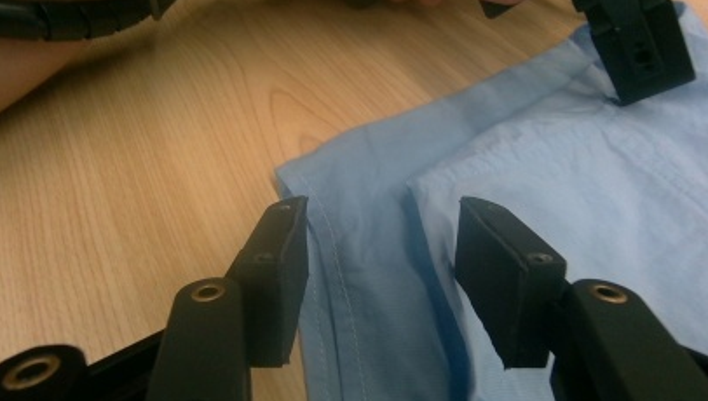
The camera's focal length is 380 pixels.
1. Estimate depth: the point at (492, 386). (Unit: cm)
Seen from the camera, the point at (492, 386) lies at a depth of 8.5 centimetres.
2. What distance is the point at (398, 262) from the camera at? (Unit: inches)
The depth of the point at (398, 262) is 3.9 inches.
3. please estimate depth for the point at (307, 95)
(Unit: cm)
The point at (307, 95) is at a depth of 16.2 centimetres.
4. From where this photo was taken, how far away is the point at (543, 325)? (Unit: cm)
The point at (543, 325) is at a depth of 6.8 centimetres.
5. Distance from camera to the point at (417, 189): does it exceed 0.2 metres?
no
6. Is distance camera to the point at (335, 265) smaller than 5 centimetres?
no
